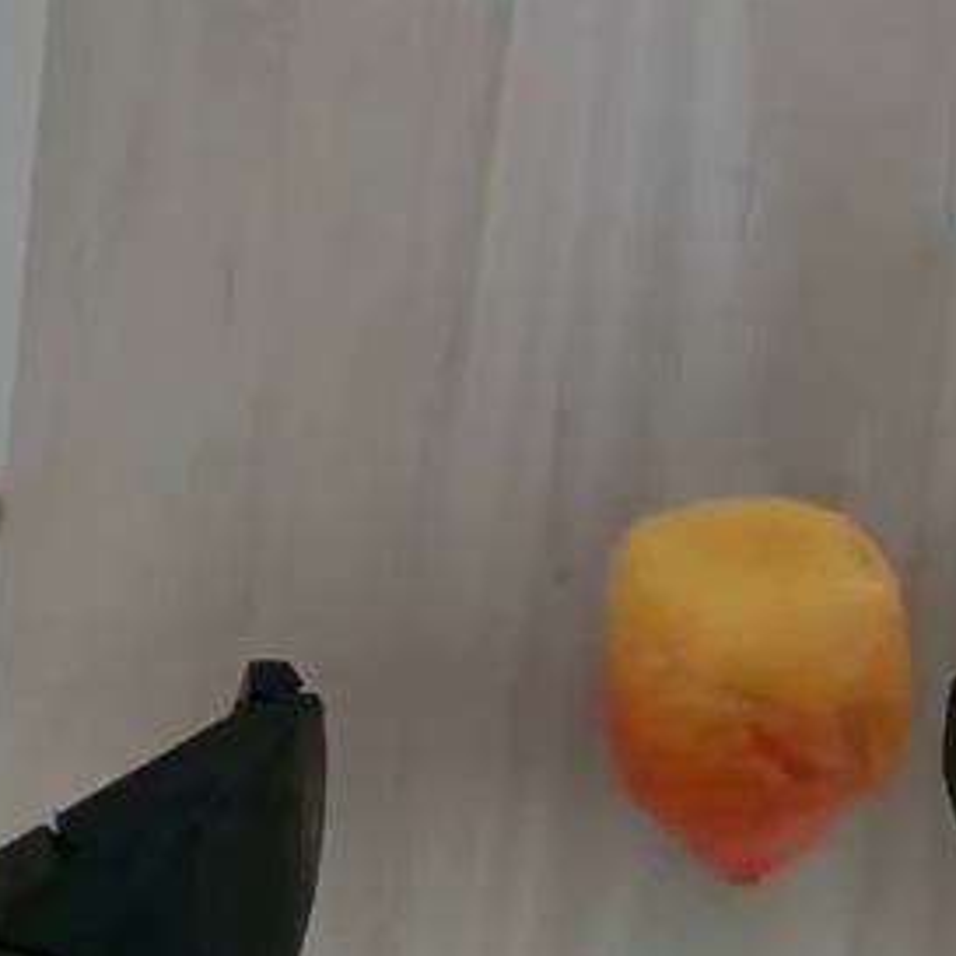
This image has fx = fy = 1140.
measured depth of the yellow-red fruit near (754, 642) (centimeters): 8.8
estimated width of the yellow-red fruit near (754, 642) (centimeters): 2.4
